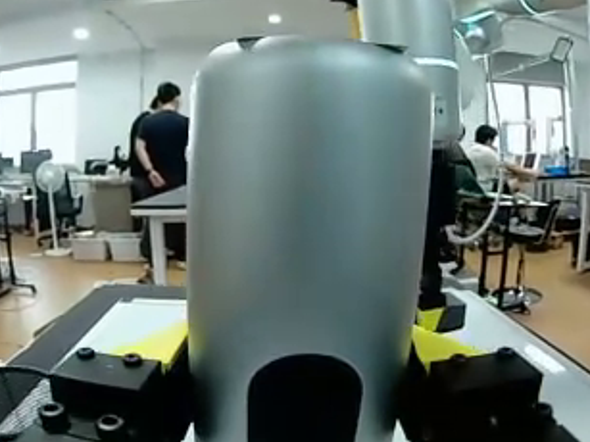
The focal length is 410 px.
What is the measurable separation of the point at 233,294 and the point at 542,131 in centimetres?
543.5

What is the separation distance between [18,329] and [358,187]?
2.651m

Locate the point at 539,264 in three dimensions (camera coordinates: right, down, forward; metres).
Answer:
(2.167, 0.436, 3.154)

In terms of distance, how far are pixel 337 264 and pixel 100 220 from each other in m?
4.292

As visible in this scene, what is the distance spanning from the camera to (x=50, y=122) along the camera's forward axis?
4.929 meters

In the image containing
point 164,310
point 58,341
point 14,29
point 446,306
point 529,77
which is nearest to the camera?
point 446,306

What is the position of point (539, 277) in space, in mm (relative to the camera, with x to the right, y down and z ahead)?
(1928, 496, 2799)

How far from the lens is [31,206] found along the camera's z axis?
476.2 cm

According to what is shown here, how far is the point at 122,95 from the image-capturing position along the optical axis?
16.221 ft

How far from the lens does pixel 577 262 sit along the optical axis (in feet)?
9.337

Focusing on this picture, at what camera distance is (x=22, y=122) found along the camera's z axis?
193.00 inches

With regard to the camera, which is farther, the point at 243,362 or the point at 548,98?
the point at 548,98

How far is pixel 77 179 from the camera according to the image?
14.402 feet

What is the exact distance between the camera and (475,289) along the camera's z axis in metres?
2.070

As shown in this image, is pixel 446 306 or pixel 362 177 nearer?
pixel 362 177

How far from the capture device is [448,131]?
14.09 inches

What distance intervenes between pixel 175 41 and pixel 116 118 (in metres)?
1.313

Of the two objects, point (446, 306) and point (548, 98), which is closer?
point (446, 306)

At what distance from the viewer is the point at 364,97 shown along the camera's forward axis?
7.0cm

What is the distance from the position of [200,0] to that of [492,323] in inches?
160.46

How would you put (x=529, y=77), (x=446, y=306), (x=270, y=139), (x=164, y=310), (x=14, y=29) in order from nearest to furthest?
(x=270, y=139), (x=446, y=306), (x=164, y=310), (x=14, y=29), (x=529, y=77)

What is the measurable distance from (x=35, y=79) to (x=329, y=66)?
6.428 m

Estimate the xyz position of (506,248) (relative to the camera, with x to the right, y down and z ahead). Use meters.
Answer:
(1.258, 0.191, 2.199)
